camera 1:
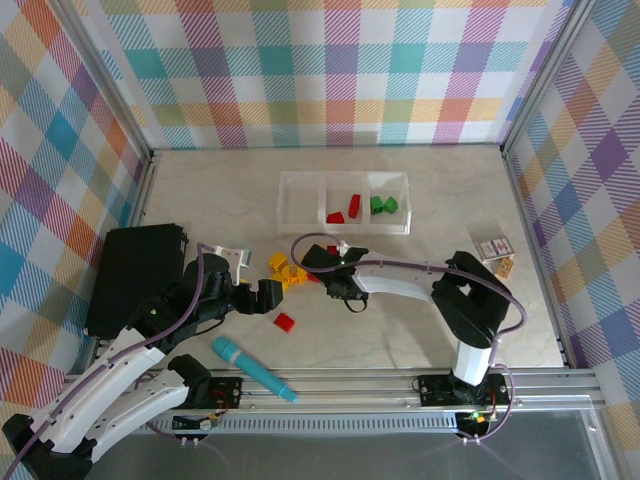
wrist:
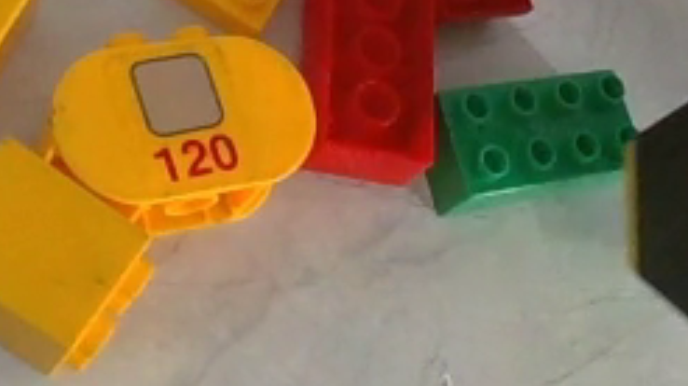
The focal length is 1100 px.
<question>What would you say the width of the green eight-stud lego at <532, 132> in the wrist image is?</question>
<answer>Approx. 3.2cm</answer>
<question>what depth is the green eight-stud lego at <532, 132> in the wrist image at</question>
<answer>Approx. 31.0cm</answer>
